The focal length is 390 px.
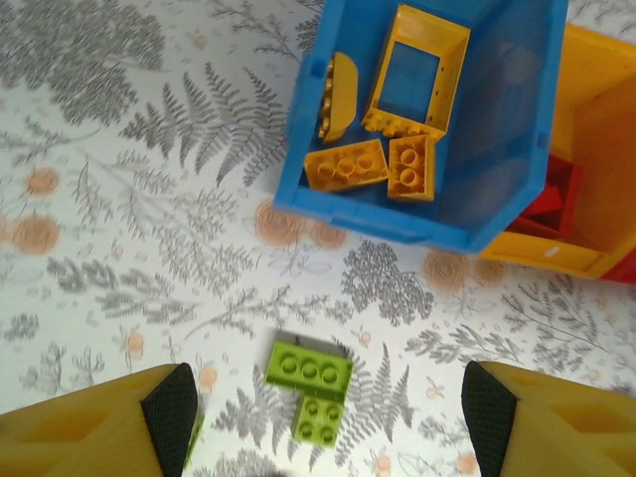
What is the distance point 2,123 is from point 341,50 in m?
0.267

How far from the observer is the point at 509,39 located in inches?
11.33

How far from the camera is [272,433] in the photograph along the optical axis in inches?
11.53

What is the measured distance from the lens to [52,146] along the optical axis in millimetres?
284

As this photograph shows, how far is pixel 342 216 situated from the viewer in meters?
0.268

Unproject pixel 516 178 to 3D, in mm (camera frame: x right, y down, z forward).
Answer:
(121, -38, 239)

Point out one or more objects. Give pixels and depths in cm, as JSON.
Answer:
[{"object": "bench", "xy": [119, 248], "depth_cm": 28.6}, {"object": "blue bin", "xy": [417, 224], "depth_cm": 27.2}]

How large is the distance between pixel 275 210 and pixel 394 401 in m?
0.182

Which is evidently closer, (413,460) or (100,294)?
(100,294)

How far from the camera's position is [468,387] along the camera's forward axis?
0.297ft

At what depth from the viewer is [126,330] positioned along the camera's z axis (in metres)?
0.281

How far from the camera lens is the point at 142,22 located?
1.003ft

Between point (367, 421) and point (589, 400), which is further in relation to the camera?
point (367, 421)

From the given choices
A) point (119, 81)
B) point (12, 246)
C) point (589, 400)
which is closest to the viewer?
point (589, 400)

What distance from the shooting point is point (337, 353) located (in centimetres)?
30.8

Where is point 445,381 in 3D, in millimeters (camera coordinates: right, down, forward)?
(104, 119, 323)

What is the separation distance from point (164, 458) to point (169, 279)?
22.8 cm

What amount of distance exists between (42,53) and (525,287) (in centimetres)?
43.8
